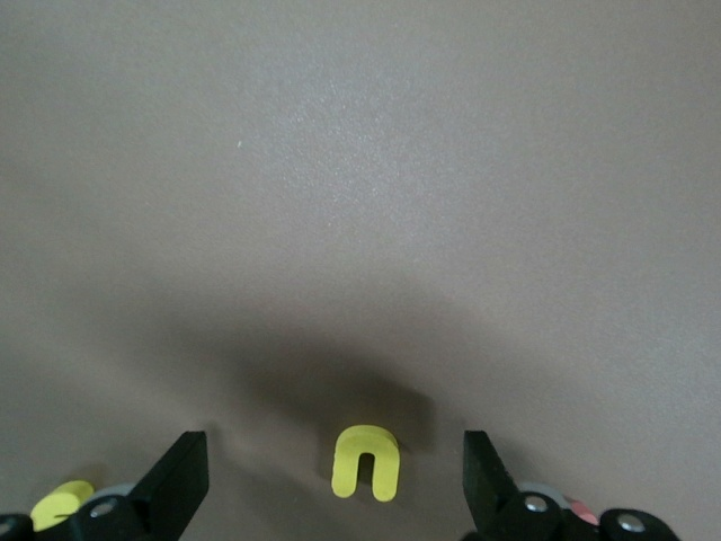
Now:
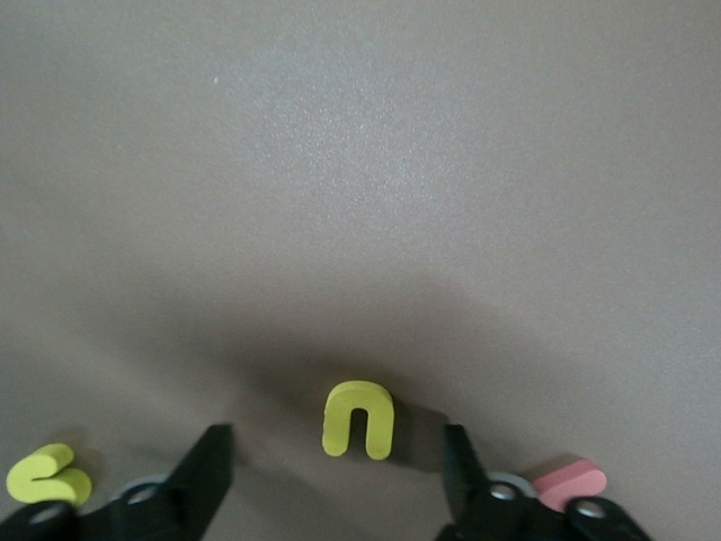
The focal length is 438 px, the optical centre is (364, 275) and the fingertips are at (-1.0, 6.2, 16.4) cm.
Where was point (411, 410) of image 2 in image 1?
[415, 454]
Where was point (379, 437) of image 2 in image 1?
[385, 481]
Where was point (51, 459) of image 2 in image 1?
[73, 496]
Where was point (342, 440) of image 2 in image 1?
[351, 482]
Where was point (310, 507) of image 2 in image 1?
out of view
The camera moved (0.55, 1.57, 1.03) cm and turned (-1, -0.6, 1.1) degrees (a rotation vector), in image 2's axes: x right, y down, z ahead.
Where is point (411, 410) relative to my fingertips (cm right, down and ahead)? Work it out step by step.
Match in image 1: (415, 454)
Lens distortion: small
With the camera's turn undone = (415, 454) rotated by (1, 0.6, -1.1) degrees = (423, 444)
Disparity in y = 444 - 410 = 34 px
Pixels from centre = 444 - 275 = 169 px
Depth = (focal length × move down - pixels from centre × move ahead) / disparity = (438 × 1.57 - 169 × 1.03) / 34 = (687.66 - 174.07) / 34 = 513.59 / 34 = 15.1 cm
Right of the camera = (x - centre x) × depth / focal length = (411 - 364) × 15.1 / 438 = 1.6 cm
Down from the camera = (y - centre y) × depth / focal length = (410 - 275) × 15.1 / 438 = 4.7 cm
From the fingertips = (right, down, depth) - fingertips = (1.6, 4.7, 15.1) - (-1.0, 6.2, 16.4) = (2.6, -1.5, -1.3) cm
Between the fingers? maybe
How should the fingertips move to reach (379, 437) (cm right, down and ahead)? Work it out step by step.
Match in image 1: (385, 481)
Lens distortion: small
With the camera's turn undone = (385, 481) rotated by (1, 0.6, -1.1) degrees = (393, 471)
Disparity in y = 471 - 437 = 34 px
Pixels from centre = 471 - 275 = 196 px
Depth = (focal length × move down - pixels from centre × move ahead) / disparity = (438 × 1.57 - 196 × 1.03) / 34 = (687.66 - 201.88) / 34 = 485.78 / 34 = 14.3 cm
Right of the camera = (x - centre x) × depth / focal length = (379 - 364) × 14.3 / 438 = 0.5 cm
Down from the camera = (y - centre y) × depth / focal length = (437 - 275) × 14.3 / 438 = 5.3 cm
From the fingertips = (right, down, depth) - fingertips = (0.5, 5.3, 14.3) - (-1.0, 6.2, 16.4) = (1.5, -0.9, -2.1) cm
Between the fingers? maybe
